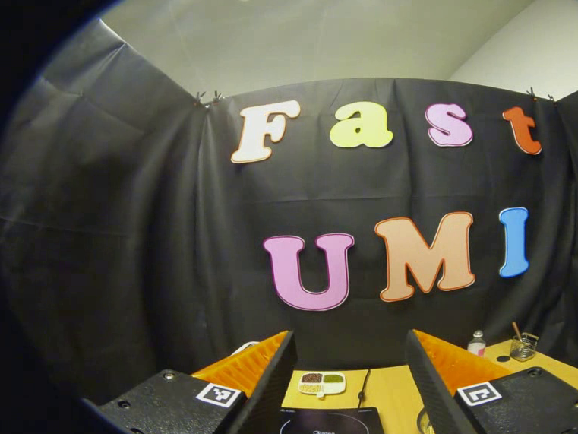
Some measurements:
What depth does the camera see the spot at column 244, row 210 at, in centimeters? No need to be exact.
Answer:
88 cm
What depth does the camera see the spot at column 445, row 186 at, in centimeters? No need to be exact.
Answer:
69 cm
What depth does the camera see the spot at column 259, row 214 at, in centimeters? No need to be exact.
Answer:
86 cm
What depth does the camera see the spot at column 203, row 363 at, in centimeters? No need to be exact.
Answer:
77 cm
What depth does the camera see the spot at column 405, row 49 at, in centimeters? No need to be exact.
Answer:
136 cm
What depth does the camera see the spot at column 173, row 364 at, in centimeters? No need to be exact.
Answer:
68 cm
